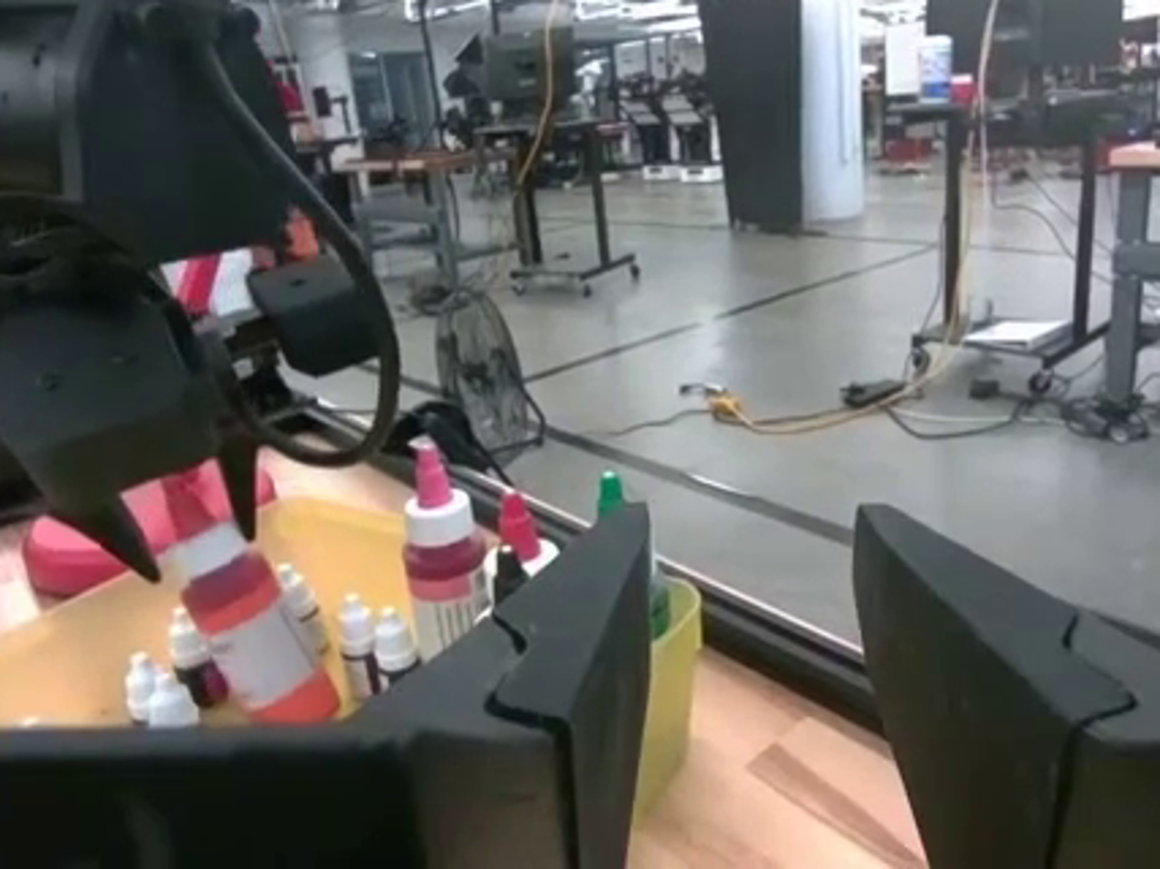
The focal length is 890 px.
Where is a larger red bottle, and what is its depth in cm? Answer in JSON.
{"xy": [234, 598], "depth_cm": 35.5}
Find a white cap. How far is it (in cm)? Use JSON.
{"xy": [397, 650], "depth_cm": 38.2}
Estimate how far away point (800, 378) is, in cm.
340.0
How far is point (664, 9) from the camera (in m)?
5.272
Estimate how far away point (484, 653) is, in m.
0.069
